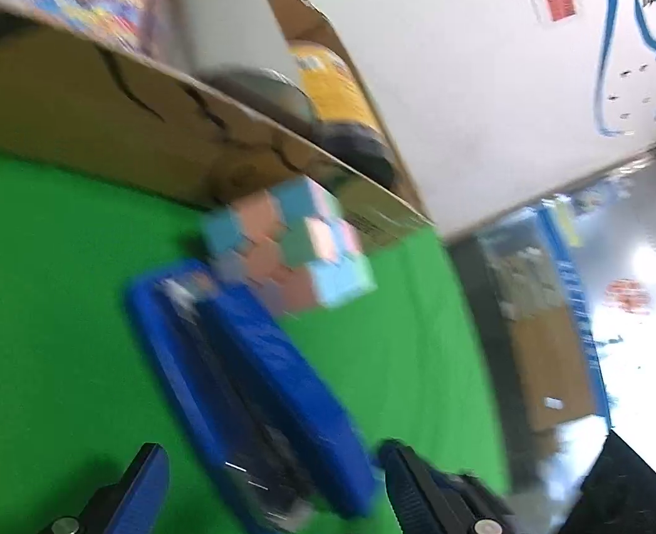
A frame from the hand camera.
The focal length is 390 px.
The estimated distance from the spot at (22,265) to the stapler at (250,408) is 118mm.
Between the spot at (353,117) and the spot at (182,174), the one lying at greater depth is the spot at (353,117).
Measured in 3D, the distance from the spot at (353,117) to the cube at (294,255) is 109mm.
